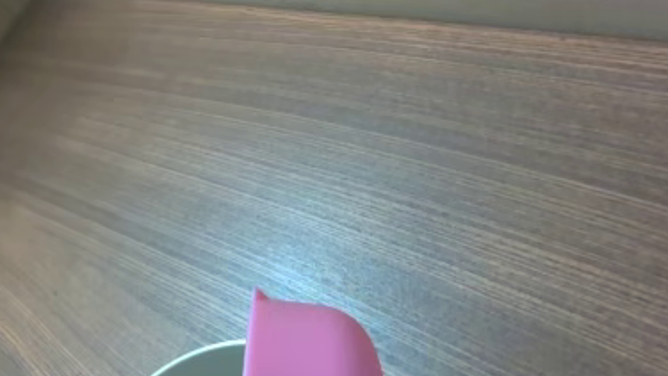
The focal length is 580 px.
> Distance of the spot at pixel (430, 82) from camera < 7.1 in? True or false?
false
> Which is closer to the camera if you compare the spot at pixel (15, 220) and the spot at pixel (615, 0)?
Between the spot at pixel (15, 220) and the spot at pixel (615, 0), the lens is nearest to the spot at pixel (615, 0).
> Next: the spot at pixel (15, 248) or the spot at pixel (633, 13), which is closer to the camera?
When the spot at pixel (15, 248) and the spot at pixel (633, 13) are compared by distance to the camera, the closer is the spot at pixel (633, 13).
